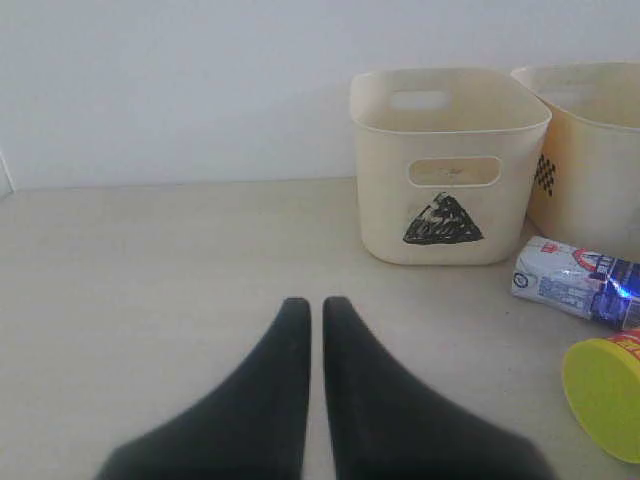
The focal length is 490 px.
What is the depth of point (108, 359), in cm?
38.5
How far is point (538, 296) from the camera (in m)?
0.415
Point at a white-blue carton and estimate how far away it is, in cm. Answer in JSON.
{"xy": [570, 282], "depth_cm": 39.3}
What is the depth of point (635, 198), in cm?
41.5
